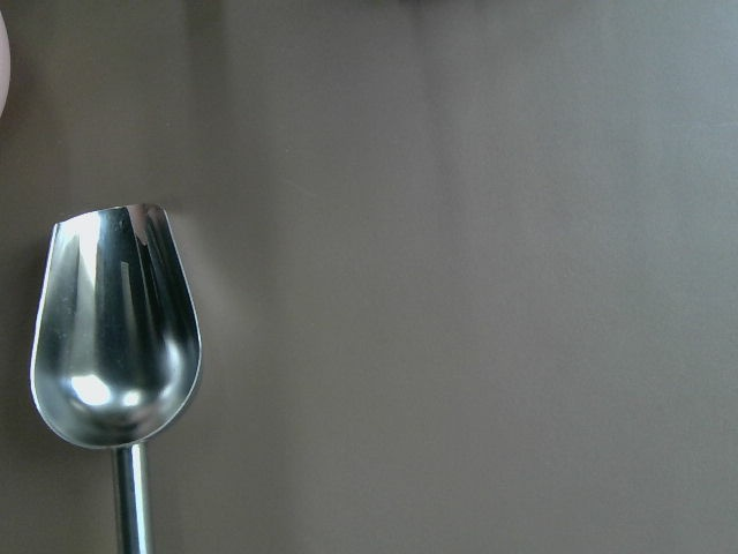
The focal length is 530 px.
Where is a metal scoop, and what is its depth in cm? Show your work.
Location: (117, 343)
Opposite edges: (32, 366), (195, 386)
Apparent span = √((195 - 32)² + (386 - 366)²) = 164 px
True span ≈ 9.4 cm
Depth = focal length · true span / apparent span = 530 · 9.4 / 164 = 30.4 cm
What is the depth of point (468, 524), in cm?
33.7
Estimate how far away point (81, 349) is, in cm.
31.8
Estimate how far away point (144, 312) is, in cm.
32.3
